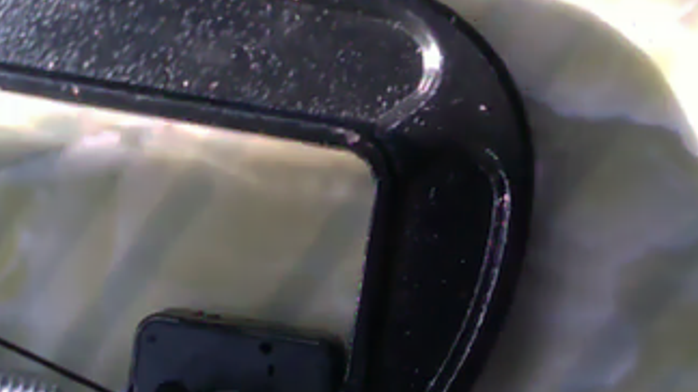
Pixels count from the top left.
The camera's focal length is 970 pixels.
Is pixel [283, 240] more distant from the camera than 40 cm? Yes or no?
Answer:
No.
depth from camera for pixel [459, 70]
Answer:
Roughly 24.4 cm from the viewpoint.
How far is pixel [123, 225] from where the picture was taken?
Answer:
Looks like 27.7 cm.
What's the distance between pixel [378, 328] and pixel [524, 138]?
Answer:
Around 6.1 cm, point to point.
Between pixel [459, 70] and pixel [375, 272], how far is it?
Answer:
My estimate is 5.5 cm.
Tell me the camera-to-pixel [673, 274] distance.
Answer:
I'd say 25.4 cm.
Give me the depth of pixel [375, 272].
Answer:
Pixel [375, 272] sits about 24.7 cm away.
